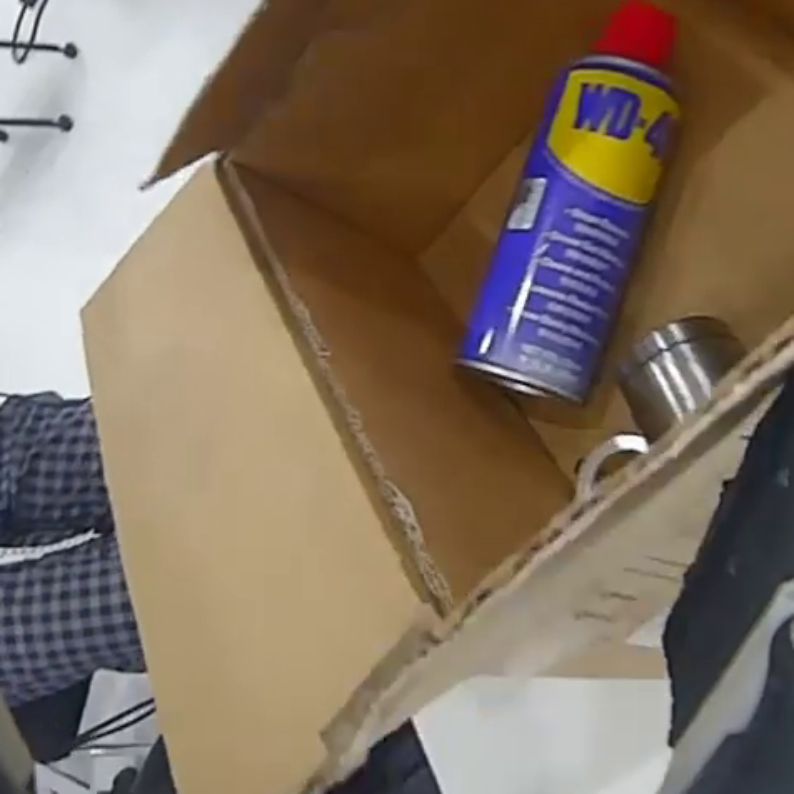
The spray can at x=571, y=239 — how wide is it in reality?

0.062 meters wide.

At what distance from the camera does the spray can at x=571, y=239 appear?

Maybe 0.368 meters.

